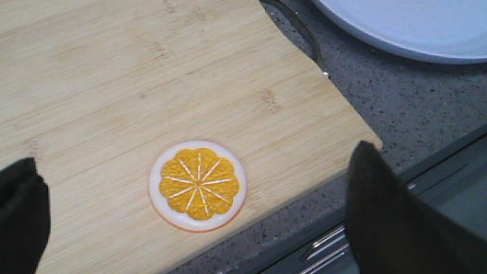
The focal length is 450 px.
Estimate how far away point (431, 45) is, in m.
0.36
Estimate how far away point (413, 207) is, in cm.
8.5
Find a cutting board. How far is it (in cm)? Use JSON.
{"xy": [92, 71], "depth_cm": 31.8}
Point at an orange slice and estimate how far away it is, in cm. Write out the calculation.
Location: (199, 181)
Opposite edges: (150, 186), (246, 186)
Span in pixels = 246 - 150 = 96 px
Physical span ≈ 5.7 cm
Distance = focal length · physical span / span in pixels = 450 · 5.7 / 96 = 26.7 cm
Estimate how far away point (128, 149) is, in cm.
28.5
